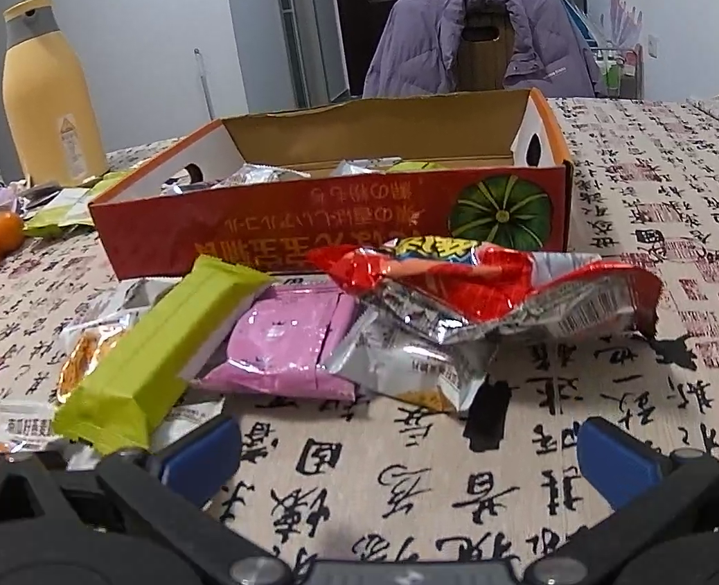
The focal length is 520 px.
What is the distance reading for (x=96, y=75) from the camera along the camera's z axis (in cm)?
277.1

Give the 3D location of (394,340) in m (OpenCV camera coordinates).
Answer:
(0.015, 0.020, 0.217)

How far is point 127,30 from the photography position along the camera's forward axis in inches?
102.30

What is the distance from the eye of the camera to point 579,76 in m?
1.106

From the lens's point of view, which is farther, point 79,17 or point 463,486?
point 79,17

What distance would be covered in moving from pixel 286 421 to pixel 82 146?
648 millimetres

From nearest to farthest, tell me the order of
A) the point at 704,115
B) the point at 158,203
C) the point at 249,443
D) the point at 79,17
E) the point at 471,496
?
the point at 471,496 → the point at 249,443 → the point at 158,203 → the point at 704,115 → the point at 79,17

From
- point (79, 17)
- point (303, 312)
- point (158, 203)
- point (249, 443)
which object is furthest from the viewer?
point (79, 17)

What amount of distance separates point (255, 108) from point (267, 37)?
0.561 m

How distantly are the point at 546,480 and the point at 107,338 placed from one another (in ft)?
0.780

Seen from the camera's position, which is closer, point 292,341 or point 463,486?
point 463,486

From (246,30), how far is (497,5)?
6.881 ft

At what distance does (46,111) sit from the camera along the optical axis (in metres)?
0.614

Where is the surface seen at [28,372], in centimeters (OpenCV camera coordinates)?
(-22.7, 5.3, 29.7)

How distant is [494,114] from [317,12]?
412.0 cm

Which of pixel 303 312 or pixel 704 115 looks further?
pixel 704 115

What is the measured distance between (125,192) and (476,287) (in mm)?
301

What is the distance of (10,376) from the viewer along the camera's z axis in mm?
295

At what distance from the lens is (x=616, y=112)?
0.600 metres

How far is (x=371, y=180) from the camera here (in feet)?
0.918

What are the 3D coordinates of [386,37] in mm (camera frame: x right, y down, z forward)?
(59, -660, 1223)

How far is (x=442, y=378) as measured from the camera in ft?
0.683

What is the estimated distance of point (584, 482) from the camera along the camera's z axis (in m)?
0.171
